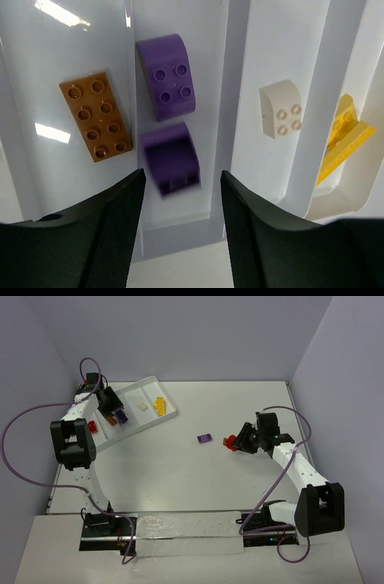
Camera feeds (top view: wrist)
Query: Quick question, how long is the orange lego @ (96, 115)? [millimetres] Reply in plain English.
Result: Somewhere around 62 millimeters.
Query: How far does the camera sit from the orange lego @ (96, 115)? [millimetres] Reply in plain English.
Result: The depth is 172 millimeters.
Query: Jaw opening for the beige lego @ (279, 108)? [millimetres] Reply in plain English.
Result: Around 37 millimeters across.
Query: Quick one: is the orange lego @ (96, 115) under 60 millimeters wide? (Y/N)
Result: Y
